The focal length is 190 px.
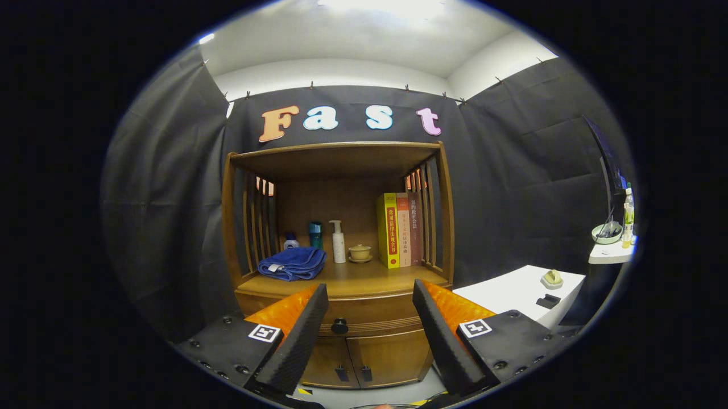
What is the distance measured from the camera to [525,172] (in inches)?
39.99

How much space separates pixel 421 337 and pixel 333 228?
0.61 meters

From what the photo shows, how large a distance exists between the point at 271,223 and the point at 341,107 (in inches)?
50.75

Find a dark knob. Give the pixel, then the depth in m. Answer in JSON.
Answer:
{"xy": [339, 326], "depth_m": 0.339}

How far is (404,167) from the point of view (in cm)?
68.3

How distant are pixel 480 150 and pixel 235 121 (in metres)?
2.37

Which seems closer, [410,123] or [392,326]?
[392,326]

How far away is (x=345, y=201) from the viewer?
0.83 m

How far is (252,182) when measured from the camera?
57.4 cm

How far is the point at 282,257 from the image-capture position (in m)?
0.54

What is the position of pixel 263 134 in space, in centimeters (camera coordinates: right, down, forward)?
(-91.1, -76.0, 127.4)

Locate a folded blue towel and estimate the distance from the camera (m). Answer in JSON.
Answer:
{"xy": [292, 264], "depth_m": 0.504}

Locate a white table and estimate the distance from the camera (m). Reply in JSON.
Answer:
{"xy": [512, 289], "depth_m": 0.471}

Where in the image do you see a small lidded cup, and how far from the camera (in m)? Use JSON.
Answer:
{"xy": [360, 253], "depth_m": 0.710}

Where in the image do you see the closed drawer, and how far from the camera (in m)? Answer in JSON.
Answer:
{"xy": [364, 316], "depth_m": 0.377}

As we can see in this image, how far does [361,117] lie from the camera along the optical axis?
1.38 metres

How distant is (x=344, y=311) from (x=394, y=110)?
171.9 centimetres

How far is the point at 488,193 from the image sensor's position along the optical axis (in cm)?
136.2

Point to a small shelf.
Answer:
(609,253)

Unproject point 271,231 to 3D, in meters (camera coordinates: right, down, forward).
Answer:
(-0.428, 0.098, 0.731)

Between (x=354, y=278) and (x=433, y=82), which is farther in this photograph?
(x=433, y=82)

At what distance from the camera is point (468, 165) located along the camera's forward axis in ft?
4.74

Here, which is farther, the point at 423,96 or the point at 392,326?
the point at 423,96
